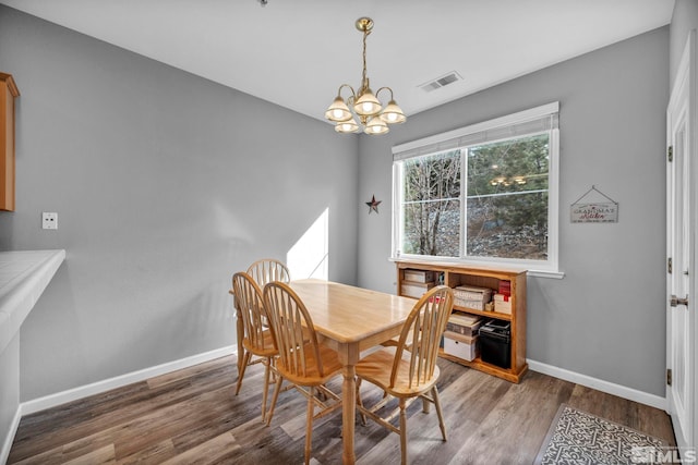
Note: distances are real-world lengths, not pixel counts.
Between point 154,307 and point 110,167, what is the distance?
120 centimetres

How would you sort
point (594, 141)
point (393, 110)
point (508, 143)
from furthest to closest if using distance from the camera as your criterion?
point (508, 143)
point (594, 141)
point (393, 110)

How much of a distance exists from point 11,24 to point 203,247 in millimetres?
1946

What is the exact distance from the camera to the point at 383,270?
3.96m

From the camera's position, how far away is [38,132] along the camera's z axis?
2.03 metres

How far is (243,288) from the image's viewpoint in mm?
1956

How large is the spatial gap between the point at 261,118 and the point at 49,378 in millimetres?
2796

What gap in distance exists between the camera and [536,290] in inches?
102

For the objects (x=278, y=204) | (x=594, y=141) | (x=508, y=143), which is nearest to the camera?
(x=594, y=141)

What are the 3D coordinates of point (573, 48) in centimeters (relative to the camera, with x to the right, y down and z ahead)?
(176, -145, 230)

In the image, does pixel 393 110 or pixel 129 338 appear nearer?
pixel 393 110

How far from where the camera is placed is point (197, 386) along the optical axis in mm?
2369

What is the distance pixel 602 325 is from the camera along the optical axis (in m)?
2.29

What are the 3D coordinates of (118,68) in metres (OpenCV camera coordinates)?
(-1.84, -1.31, 2.33)

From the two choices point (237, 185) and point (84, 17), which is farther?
point (237, 185)

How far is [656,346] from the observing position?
6.81 ft

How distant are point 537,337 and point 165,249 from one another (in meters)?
3.38

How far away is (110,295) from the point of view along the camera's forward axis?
7.59ft

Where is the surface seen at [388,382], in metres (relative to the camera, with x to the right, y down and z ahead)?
(0.21, 0.80, 1.55)

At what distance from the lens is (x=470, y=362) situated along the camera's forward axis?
2.67 meters

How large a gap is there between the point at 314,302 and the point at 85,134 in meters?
2.14

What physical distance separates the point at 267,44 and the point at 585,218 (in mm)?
2879

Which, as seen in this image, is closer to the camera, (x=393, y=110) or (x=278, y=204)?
(x=393, y=110)
